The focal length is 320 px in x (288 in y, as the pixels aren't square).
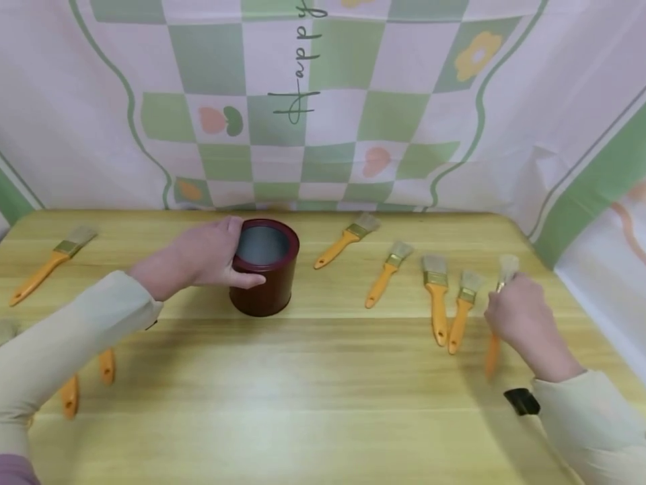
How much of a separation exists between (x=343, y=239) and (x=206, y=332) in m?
0.310

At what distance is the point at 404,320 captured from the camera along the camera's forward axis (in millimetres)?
526

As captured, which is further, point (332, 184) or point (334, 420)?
point (332, 184)

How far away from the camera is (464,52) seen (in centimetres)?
43.0

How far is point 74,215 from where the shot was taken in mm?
572

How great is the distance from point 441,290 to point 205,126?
47.8cm

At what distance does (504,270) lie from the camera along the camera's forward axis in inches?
18.64

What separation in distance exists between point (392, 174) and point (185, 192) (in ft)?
1.273

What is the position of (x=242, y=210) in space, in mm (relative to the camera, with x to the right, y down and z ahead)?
(-171, -76, 666)

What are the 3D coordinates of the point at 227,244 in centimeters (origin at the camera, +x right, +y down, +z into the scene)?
(-11.6, 0.3, 38.0)

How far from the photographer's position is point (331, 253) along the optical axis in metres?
0.598

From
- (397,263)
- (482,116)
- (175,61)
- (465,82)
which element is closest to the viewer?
(175,61)

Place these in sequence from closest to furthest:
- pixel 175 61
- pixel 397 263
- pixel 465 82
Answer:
pixel 175 61, pixel 465 82, pixel 397 263

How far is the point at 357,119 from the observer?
48.9 centimetres

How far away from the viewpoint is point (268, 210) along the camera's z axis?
0.678 metres

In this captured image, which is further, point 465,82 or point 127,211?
point 127,211

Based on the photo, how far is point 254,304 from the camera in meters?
0.484

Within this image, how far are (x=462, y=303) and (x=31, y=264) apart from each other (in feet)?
2.352

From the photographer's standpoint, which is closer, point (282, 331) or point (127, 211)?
point (282, 331)

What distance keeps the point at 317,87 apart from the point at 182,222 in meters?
0.370

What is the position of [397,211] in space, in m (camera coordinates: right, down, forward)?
(0.155, -0.074, 0.719)

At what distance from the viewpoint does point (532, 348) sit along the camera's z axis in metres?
0.360

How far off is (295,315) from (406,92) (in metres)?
0.388
